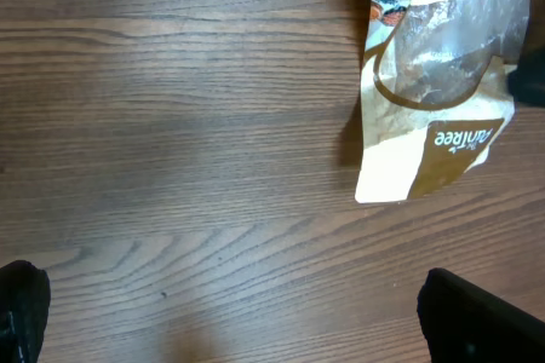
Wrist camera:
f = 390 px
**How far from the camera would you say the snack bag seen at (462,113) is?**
30.6 centimetres

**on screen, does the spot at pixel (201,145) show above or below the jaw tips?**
above

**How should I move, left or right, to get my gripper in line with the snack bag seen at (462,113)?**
right

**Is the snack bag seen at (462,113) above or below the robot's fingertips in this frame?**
above

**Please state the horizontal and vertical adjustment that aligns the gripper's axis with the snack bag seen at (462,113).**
right: 18.1 centimetres and down: 3.9 centimetres

